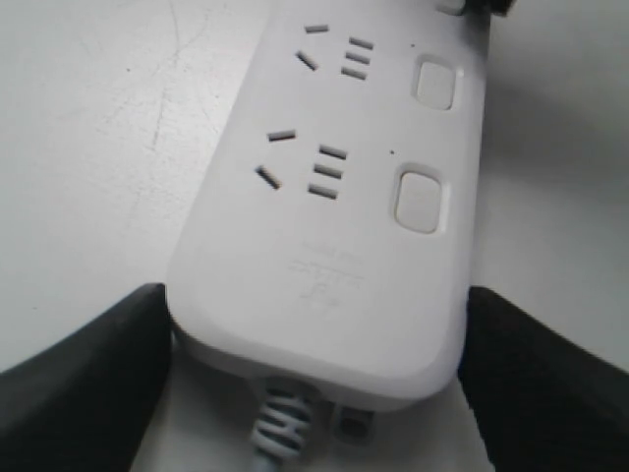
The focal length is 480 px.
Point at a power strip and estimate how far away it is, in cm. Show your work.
Position in the image: (334, 226)
Opposite edges: (201, 187), (474, 210)
Size in pixels = sqrt((474 - 201)**2 + (210 - 187)**2) = 274 px
True size ~ 6.9 cm
Depth = focal length * true size / size in pixels = 480 * 6.9 / 274 = 12.1 cm
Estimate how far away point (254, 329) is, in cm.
10.1
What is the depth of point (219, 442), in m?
0.116
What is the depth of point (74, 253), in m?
0.130
